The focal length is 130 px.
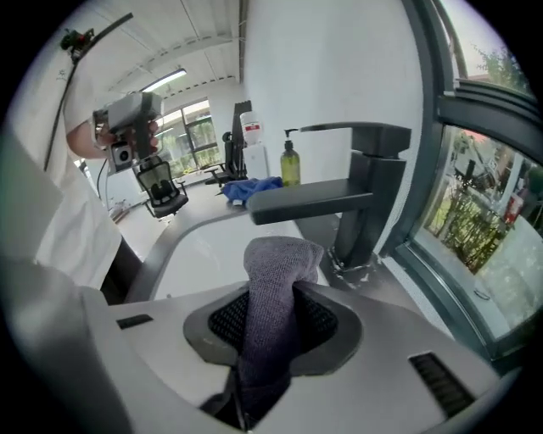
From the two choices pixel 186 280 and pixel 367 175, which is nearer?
pixel 367 175

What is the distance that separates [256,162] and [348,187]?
1.756m

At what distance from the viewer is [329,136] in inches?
13.97

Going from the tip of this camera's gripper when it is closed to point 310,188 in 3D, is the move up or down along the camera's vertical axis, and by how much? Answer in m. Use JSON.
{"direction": "up", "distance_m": 0.082}

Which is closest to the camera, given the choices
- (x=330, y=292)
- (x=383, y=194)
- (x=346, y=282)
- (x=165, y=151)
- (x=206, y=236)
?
(x=330, y=292)

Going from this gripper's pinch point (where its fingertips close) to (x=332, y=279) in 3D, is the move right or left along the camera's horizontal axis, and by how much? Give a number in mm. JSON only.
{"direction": "right", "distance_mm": 87}

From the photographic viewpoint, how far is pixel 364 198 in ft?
0.324

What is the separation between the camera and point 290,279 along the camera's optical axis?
0.298 ft

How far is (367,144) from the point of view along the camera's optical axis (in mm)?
83

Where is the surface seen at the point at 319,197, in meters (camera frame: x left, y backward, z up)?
(-0.037, -0.102, 0.017)

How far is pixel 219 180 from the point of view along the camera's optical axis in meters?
1.990

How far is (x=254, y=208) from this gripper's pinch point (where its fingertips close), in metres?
0.063

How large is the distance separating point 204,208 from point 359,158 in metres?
0.444

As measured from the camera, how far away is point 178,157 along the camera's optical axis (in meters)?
3.381

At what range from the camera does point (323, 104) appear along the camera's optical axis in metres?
0.323

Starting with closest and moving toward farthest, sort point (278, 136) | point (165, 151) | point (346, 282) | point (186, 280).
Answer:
point (346, 282), point (186, 280), point (278, 136), point (165, 151)

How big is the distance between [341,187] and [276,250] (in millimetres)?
84

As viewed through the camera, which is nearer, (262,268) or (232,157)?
(262,268)

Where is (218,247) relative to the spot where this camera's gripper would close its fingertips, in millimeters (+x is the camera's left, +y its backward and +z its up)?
(119, -164, -12)

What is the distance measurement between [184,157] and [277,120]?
4.180 m

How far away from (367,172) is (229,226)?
0.314 meters

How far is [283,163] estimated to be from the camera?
0.364m

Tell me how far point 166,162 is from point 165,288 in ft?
7.051

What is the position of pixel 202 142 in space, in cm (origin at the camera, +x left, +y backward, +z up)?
(225.7, -335.8, 238.9)

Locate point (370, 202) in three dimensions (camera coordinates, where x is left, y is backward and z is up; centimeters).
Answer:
(-8.8, -10.1, 1.5)

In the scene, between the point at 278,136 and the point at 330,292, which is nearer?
the point at 330,292

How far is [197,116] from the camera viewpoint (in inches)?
109.59
